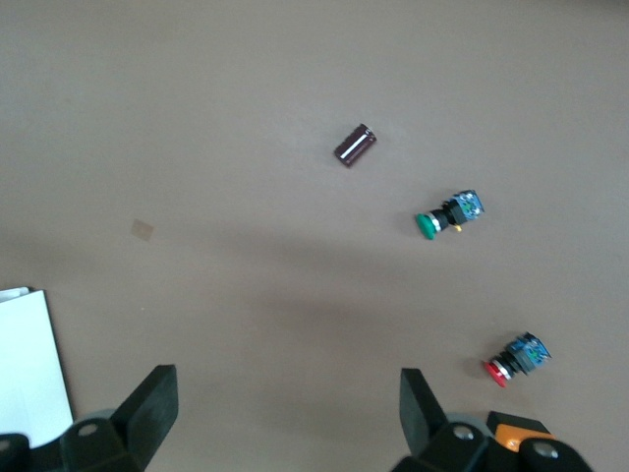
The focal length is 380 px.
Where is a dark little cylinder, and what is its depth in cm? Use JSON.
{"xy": [359, 142], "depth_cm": 48.0}
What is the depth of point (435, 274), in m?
0.52
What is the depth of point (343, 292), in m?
0.53
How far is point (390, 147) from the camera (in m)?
0.50
